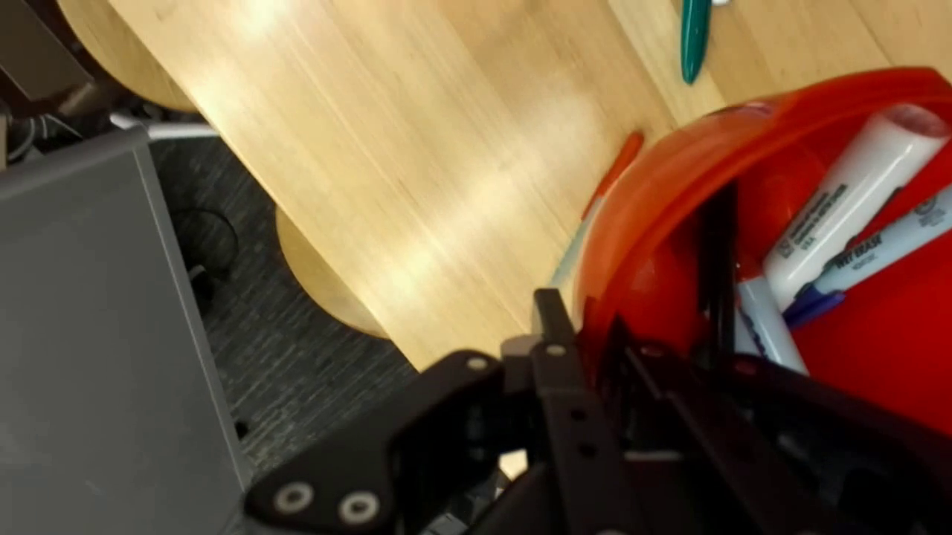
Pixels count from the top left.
**Rejecting the object shown lower in the frame, which of the white marker seen at (901, 138) or the green pen seen at (695, 36) would be chosen?**
The green pen

**Which is safer from a crop that removes the top part of the photo, the green pen seen at (695, 36) or the white marker seen at (901, 138)?**
The white marker

**A laser rangefinder at the camera fires one pulse that strikes both the green pen seen at (695, 36) and the white marker seen at (901, 138). Does the reflection off the green pen seen at (695, 36) come back later?**
Yes

**Does hugging the left side of the frame give less or more clearance from the green pen seen at (695, 36) than hugging the right side?**
More

